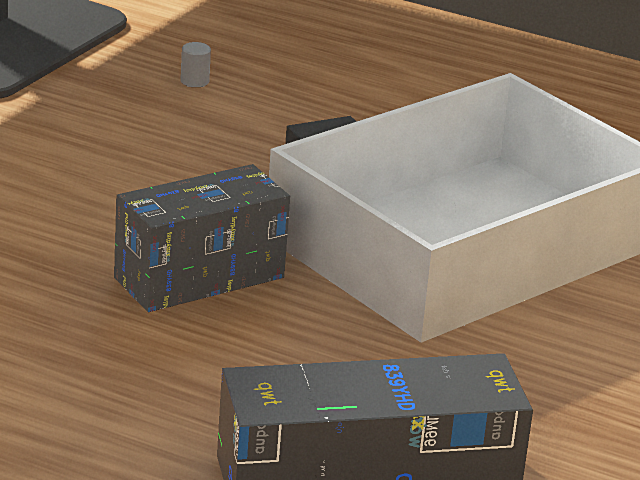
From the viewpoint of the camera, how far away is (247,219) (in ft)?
5.34

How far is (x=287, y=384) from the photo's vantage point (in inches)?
55.82

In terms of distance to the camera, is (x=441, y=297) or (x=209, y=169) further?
(x=209, y=169)

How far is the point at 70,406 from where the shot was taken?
1505mm

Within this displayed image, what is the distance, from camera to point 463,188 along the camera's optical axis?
181.8cm

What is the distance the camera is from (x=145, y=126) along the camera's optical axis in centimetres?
188.1

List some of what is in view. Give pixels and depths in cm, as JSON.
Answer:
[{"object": "box", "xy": [200, 237], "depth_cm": 161.1}, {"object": "bin", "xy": [456, 191], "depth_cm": 181.3}]

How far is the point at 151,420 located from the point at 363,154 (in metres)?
0.36

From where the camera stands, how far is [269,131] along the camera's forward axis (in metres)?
1.89

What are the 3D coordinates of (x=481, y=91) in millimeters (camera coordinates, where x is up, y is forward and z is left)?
(125, 1818, -135)

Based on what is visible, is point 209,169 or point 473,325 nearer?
point 473,325

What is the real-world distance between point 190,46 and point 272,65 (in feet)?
0.31

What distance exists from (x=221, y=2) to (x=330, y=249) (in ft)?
1.73

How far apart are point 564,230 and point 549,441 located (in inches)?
8.55

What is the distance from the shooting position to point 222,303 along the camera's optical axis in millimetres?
1637

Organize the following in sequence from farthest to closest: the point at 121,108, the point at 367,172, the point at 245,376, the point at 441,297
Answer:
the point at 121,108, the point at 367,172, the point at 441,297, the point at 245,376

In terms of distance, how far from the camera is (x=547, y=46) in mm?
2088

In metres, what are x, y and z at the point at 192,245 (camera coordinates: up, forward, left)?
(-0.004, 1.610, 0.095)
